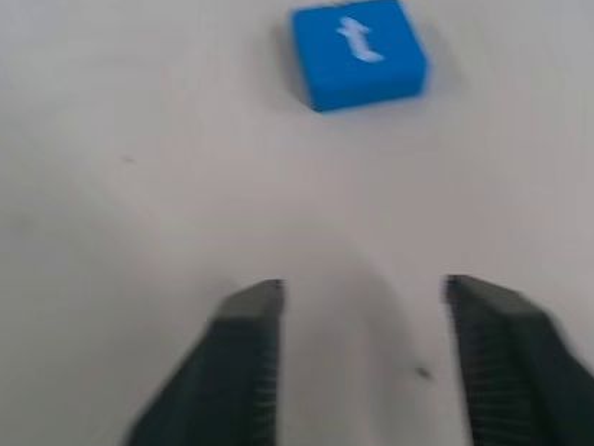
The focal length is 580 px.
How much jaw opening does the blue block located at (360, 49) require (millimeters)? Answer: 30
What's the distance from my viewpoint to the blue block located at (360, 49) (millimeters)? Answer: 142
